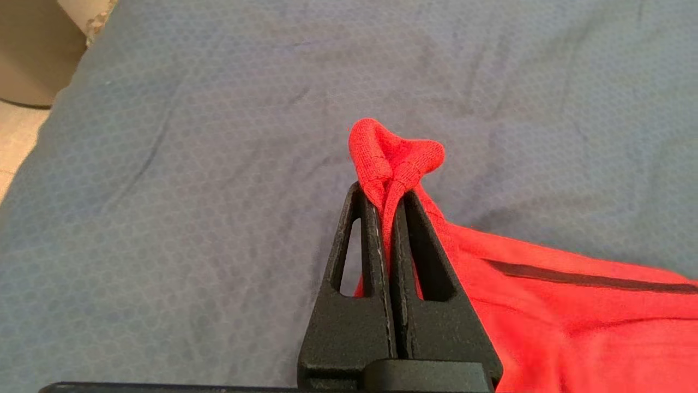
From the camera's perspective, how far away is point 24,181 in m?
0.20

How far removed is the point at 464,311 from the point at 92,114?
0.24 meters

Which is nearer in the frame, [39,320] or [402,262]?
[402,262]

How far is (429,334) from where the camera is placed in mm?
75

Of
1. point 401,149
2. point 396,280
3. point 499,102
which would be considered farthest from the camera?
point 499,102

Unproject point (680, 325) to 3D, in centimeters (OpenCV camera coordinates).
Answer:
(18.9, 7.1, 20.3)

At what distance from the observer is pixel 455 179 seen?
242mm

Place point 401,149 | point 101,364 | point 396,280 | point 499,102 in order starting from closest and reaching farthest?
point 396,280 < point 401,149 < point 101,364 < point 499,102

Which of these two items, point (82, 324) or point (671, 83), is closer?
point (82, 324)

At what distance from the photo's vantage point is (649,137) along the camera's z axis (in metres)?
0.28

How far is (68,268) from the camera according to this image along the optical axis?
19.0cm

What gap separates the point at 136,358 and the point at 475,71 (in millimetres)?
294

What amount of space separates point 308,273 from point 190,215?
0.08m

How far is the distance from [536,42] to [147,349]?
1.177 feet

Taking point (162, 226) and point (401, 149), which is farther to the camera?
point (162, 226)

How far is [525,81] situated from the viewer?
285 mm

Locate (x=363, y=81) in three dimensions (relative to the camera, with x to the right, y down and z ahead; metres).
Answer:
(0.009, -0.087, 0.259)

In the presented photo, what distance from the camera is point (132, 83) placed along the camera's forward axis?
0.23 metres

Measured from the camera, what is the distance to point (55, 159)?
206 mm

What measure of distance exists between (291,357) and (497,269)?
0.12m

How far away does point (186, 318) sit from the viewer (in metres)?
0.19

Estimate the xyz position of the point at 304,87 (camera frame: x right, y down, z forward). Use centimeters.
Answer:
(-3.2, -7.9, 24.7)

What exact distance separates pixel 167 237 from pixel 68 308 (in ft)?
0.19
